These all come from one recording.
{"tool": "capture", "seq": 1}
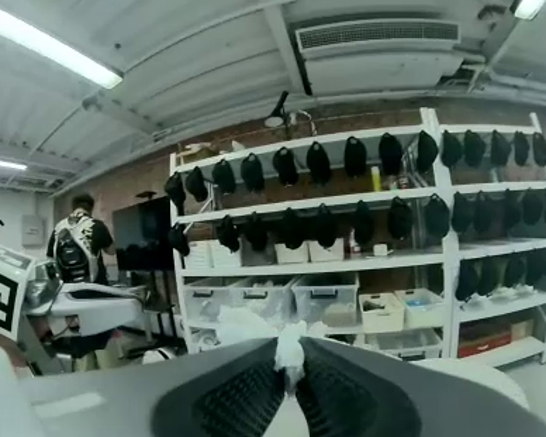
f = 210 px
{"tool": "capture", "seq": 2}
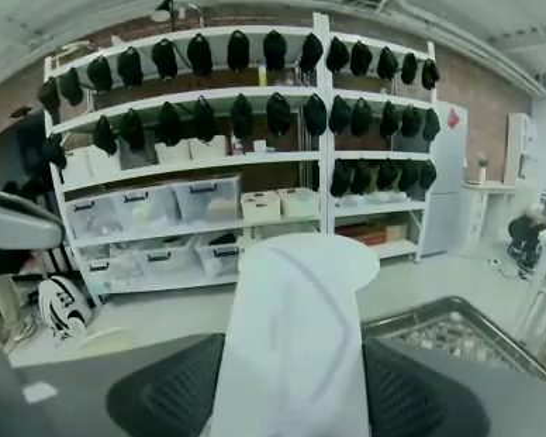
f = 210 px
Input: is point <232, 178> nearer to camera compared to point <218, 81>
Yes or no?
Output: Yes
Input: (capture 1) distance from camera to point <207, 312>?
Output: 1.54 meters
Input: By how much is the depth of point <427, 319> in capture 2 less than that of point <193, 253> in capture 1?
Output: 1.23 meters
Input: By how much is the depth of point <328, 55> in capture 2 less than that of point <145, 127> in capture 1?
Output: 1.31 meters
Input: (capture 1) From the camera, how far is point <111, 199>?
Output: 2.95 meters
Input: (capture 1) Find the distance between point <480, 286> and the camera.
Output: 0.92 meters
